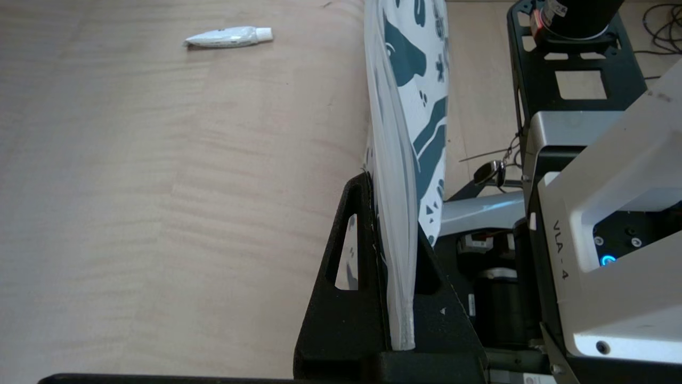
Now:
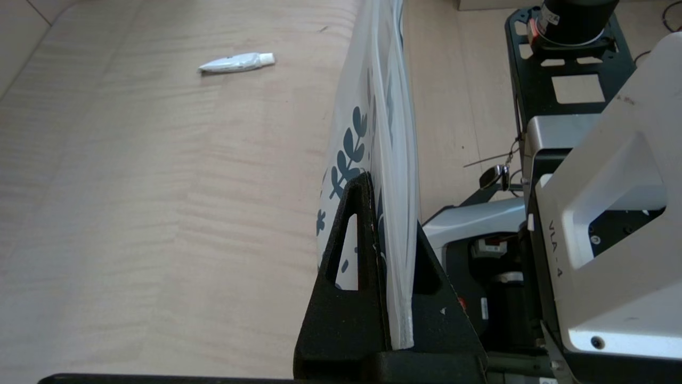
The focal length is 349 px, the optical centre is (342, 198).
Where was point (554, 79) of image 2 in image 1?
[557, 73]
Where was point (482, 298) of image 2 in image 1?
[470, 295]
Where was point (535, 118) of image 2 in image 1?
[538, 114]
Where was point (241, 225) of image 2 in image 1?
[236, 224]
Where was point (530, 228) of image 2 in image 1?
[532, 227]
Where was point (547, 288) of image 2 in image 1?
[549, 290]
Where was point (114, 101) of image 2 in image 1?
[84, 74]
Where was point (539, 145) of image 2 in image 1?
[543, 141]
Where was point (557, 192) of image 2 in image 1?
[566, 191]
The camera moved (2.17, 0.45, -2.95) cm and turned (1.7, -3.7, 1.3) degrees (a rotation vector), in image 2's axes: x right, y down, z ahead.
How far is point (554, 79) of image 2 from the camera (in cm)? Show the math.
In image 1: (557, 73)
Lens distortion: small
With the camera's turn undone = (557, 73) rotated by (-1.7, 3.7, -1.3) degrees = (584, 74)
Parallax in x = 584 − 554 = 30 px
Pixels from centre = 584 − 342 = 242 px
Depth = (focal length × move right − pixels from centre × move ahead) ÷ parallax = (349 × 2.17 − 242 × (-2.95)) ÷ 30 = (757.33 − (-713.9)) ÷ 30 = 1471.23 ÷ 30 = 49.0 cm
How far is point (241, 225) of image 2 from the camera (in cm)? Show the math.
In image 1: (236, 224)
Lens distortion: small
With the camera's turn undone = (236, 224) rotated by (-1.7, 3.7, -1.3) degrees = (261, 236)
Parallax in x = 261 − 241 = 20 px
Pixels from centre = 261 − 342 = -81 px
Depth = (focal length × move right − pixels from centre × move ahead) ÷ parallax = (349 × 2.17 − (-81) × (-2.95)) ÷ 20 = (757.33 − 238.95) ÷ 20 = 518.38 ÷ 20 = 25.9 cm
